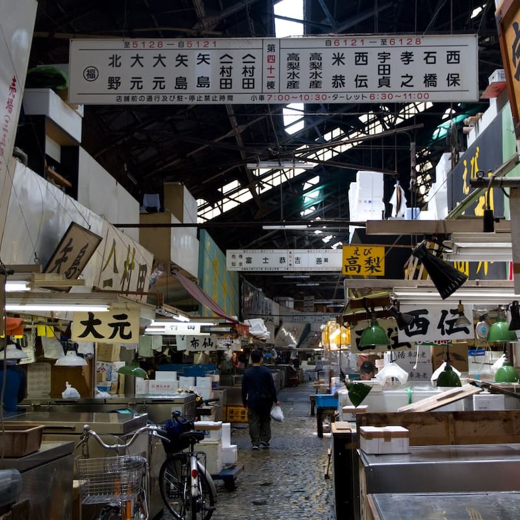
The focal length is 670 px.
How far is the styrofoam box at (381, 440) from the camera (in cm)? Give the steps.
Edges: (359, 440), (409, 440)
Physical span ≈ 39.5 cm
Span in pixels = 409 - 359 = 50 px
Distance = focal length · physical span / span in pixels = 670 · 39.5 / 50 = 529.3 cm
